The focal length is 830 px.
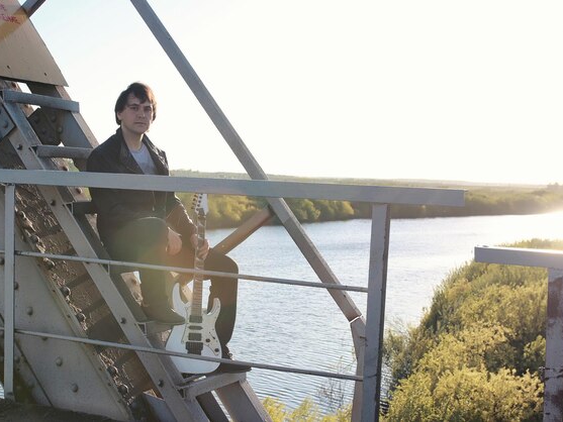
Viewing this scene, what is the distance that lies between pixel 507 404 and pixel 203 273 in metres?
4.13

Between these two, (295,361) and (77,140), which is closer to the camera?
(77,140)

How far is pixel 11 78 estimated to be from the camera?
4.23m

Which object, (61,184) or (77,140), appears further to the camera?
(77,140)

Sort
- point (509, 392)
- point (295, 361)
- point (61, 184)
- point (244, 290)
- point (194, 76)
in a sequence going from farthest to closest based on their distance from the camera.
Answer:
point (244, 290) → point (295, 361) → point (509, 392) → point (194, 76) → point (61, 184)

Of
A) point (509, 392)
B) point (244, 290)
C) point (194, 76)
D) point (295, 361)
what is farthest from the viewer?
point (244, 290)

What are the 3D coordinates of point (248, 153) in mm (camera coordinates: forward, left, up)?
(3883, 157, 269)

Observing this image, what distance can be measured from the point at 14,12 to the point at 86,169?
1.31 meters

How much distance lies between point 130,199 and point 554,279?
1.91 meters

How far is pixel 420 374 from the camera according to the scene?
7.36 metres

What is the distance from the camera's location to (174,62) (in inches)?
158

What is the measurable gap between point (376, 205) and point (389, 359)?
809 centimetres

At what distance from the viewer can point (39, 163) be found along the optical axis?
12.5 feet

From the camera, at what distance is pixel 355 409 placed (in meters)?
3.86

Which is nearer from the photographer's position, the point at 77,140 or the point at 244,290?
the point at 77,140

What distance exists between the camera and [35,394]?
12.1 feet

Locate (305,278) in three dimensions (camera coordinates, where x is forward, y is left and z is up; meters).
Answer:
(19.91, -0.58, -1.62)

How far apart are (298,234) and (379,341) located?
102cm

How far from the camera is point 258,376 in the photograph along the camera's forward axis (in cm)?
1082

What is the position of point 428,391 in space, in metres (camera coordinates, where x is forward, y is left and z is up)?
(6.75, -1.20, -1.47)

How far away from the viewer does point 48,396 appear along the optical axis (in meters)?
3.67

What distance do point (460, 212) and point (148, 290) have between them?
5408cm

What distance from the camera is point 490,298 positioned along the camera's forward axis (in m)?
10.5
